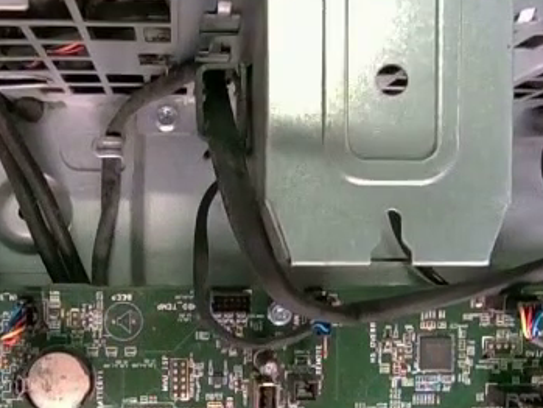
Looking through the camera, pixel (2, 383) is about 7.3 inches away.
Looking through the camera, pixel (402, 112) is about 4.8 inches away.
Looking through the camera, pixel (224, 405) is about 7.7 inches away.
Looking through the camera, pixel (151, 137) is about 8.3 inches away.
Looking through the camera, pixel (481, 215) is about 4.9 inches away.
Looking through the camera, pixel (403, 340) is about 8.1 inches away.
